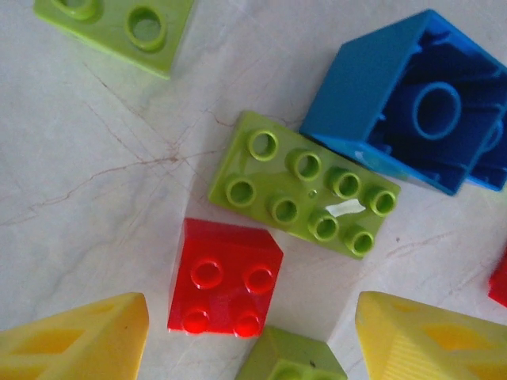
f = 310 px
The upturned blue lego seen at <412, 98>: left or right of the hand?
To reach the upturned blue lego seen at <412, 98>, the hand has to go right.
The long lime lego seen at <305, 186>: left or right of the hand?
To reach the long lime lego seen at <305, 186>, the hand has to go right.
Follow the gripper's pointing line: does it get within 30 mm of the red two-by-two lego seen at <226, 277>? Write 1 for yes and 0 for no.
1
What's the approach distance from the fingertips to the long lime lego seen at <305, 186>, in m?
For the fingertips to be even with the long lime lego seen at <305, 186>, the arm must advance 0.025 m.
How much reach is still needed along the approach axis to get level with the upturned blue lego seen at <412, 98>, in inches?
The along-axis distance from the fingertips to the upturned blue lego seen at <412, 98> works out to 0.3 in.
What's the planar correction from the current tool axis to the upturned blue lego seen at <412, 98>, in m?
The alignment correction needed for the upturned blue lego seen at <412, 98> in the gripper's frame is 0.038 m to the right and 0.060 m up.
